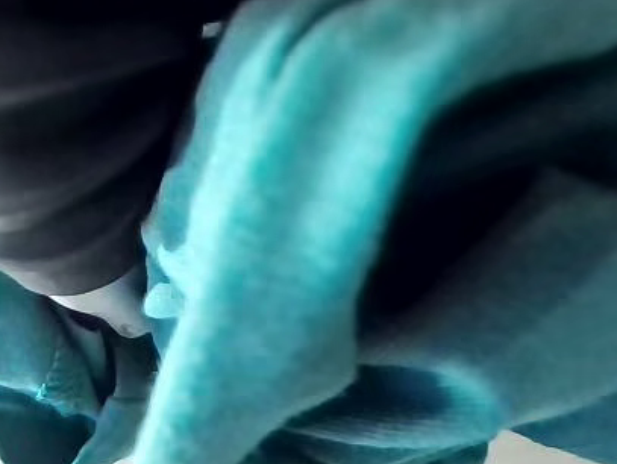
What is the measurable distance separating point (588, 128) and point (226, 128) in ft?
0.13

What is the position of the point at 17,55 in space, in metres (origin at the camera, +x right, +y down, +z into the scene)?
(-0.031, -0.019, 0.049)

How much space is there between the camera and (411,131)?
0.156 feet

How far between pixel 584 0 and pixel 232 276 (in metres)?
0.04

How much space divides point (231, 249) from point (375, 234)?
1.6 cm

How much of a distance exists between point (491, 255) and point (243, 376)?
1.31 inches

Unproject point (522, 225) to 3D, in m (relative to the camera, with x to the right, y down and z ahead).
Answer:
(0.025, -0.001, 0.057)

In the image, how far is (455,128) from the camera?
0.171ft

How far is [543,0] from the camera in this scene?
51 mm

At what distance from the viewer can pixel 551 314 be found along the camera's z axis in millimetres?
65

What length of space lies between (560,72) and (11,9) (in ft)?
0.19

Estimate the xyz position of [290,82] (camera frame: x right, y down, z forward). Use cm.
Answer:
(-0.2, -1.4, 4.6)

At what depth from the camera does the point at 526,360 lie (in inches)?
2.46

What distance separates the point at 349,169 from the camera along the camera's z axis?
0.05 meters

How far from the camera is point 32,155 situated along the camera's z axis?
2.18 inches

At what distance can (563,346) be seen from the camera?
0.210 ft

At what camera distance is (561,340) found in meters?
0.06
